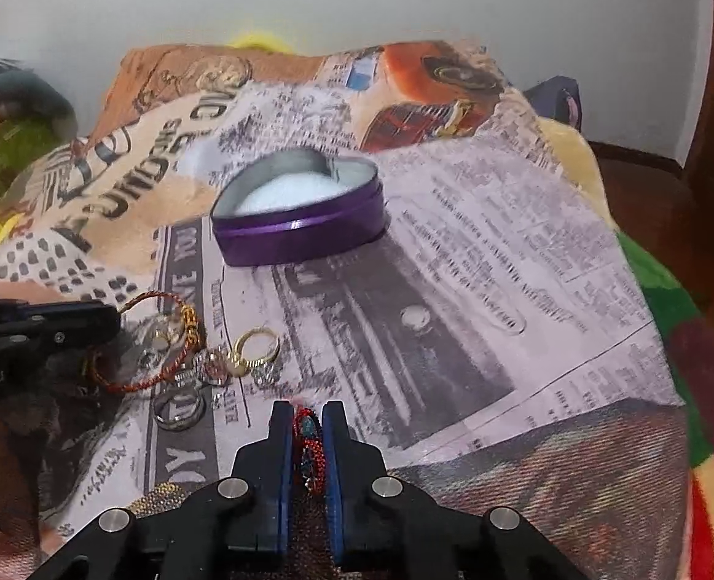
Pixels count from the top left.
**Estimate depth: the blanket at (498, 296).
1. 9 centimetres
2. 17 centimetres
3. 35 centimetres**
2

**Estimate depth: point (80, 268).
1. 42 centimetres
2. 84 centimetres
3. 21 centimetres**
3

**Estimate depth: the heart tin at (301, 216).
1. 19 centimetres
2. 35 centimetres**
1

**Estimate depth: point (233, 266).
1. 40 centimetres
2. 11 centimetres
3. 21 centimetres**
3

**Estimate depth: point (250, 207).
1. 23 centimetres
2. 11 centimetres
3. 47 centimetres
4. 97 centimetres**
1

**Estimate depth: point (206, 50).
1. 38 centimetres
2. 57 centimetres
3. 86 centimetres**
2

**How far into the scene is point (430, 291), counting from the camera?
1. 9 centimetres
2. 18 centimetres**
2

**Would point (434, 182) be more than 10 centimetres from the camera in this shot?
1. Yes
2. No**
1

